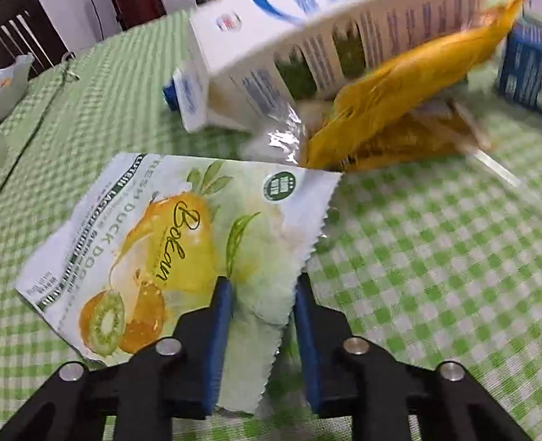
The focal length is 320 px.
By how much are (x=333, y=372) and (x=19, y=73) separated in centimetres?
56.6

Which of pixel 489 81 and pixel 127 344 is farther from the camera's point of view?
pixel 489 81

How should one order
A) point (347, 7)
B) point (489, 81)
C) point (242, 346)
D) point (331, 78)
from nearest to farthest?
1. point (242, 346)
2. point (347, 7)
3. point (331, 78)
4. point (489, 81)

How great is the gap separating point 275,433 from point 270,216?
90 millimetres

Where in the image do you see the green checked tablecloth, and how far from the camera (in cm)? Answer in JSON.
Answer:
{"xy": [474, 271], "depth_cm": 13.3}

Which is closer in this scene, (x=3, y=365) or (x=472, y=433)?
(x=472, y=433)

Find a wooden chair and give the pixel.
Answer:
(5, 28)

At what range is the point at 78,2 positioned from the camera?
107.4 cm

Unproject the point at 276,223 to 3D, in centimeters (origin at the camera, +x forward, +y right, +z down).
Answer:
(13.1, 0.2, 0.1)

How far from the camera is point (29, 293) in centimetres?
16.1

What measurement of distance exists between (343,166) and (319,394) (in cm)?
14.0

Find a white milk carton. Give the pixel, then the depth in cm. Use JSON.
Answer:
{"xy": [343, 7], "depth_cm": 14.4}

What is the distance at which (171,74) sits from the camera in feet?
1.012

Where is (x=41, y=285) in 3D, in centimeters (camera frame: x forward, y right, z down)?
(16.2, -14.2, 4.3)

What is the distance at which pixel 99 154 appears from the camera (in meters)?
0.240

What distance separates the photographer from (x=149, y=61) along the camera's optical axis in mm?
347

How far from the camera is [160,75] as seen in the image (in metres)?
0.311

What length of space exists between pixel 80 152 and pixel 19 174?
0.296 feet

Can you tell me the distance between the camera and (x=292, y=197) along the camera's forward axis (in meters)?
0.134

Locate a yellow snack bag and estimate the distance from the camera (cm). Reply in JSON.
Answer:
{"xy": [411, 92], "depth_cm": 13.3}

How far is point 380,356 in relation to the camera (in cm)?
7.5
